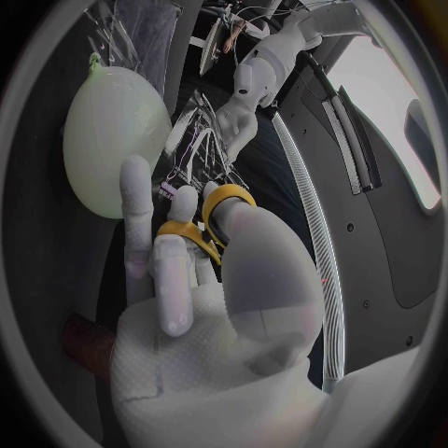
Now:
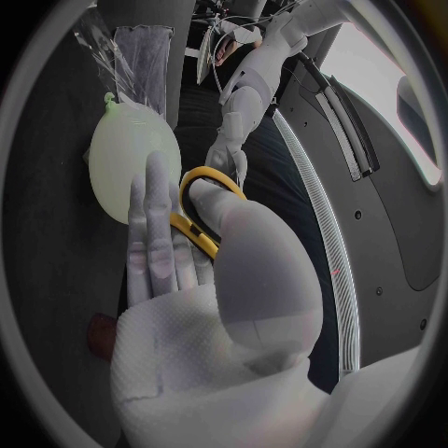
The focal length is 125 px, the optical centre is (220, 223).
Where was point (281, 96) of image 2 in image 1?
[282, 100]
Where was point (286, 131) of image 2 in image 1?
[284, 135]
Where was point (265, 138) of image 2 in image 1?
[263, 139]
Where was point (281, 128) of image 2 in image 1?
[279, 132]
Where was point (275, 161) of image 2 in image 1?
[271, 163]
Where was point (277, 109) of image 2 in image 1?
[277, 112]
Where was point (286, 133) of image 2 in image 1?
[284, 138]
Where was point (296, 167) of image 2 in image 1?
[291, 172]
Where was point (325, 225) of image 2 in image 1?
[316, 233]
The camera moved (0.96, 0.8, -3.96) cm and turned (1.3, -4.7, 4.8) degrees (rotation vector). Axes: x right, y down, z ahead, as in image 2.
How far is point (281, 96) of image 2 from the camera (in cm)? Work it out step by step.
Same point in image 1: (282, 100)
Lens distortion: too large to triangulate
Estimated depth ~ 193.0 cm
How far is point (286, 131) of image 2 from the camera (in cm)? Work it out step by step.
Same point in image 1: (284, 135)
Lens distortion: too large to triangulate
Estimated depth ~ 187.6 cm
